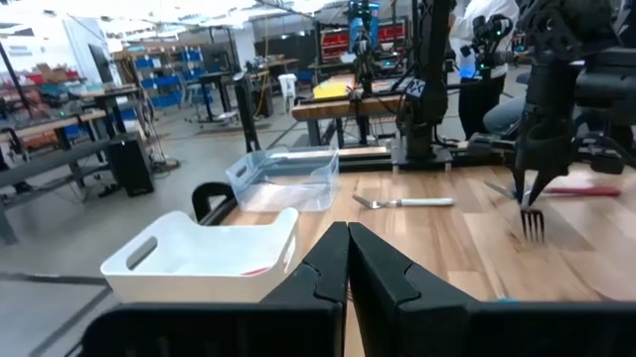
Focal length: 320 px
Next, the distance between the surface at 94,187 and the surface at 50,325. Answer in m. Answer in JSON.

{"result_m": 2.44}

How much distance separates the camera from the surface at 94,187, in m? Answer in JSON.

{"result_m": 3.67}

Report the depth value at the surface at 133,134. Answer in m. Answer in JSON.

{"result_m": 3.36}

